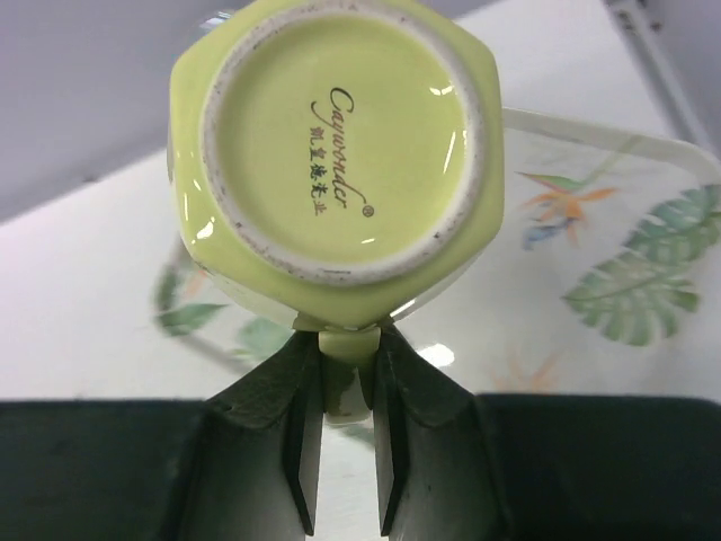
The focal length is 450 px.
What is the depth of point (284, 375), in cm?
9.1
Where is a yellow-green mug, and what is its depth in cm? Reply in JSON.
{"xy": [336, 141], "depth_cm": 9.5}
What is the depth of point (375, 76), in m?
0.095
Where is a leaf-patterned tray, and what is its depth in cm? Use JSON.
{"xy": [592, 298], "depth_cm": 33.4}
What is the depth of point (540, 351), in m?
0.337
